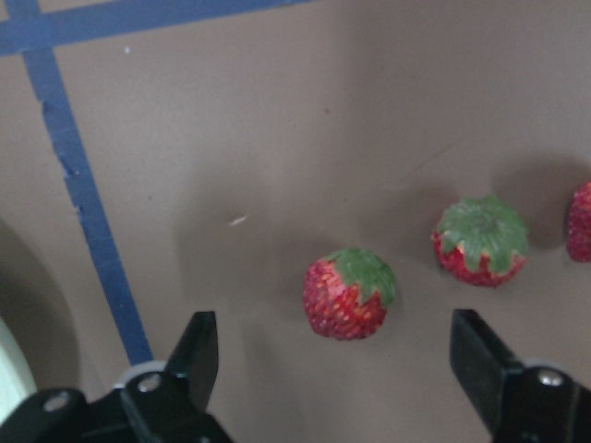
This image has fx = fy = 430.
Set the gripper width for the red strawberry located at (349, 283): how wide is it? In millimetres, please. Tell me briefly.
The breadth of the red strawberry located at (349, 283) is about 31 mm.
